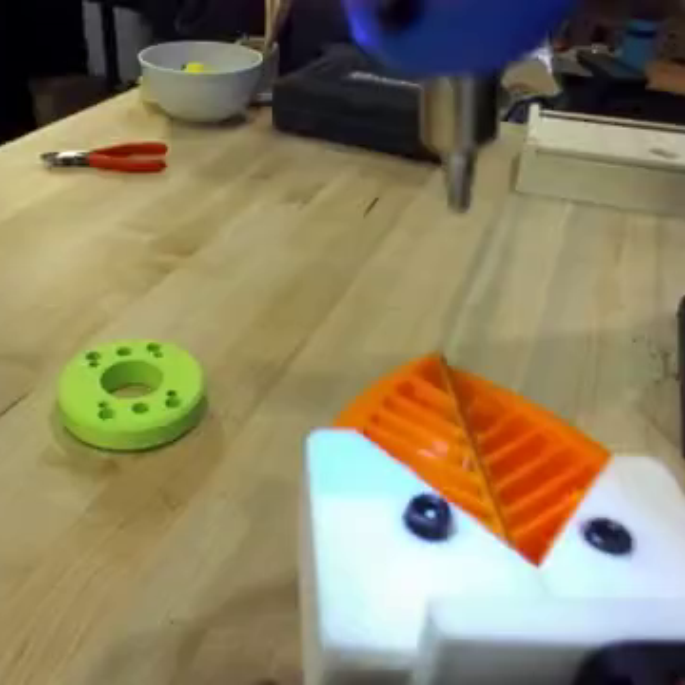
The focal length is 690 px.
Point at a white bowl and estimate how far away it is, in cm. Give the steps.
Location: (206, 96)
Endpoints: (143, 82), (255, 82)
Apparent span = 255 - 143 = 112 px
Physical span ~ 13.5 cm
Distance from the camera = focal length * physical span / apparent span = 690 * 13.5 / 112 = 83.2 cm
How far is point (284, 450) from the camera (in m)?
0.407
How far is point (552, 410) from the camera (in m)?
0.444
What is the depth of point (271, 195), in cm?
70.1
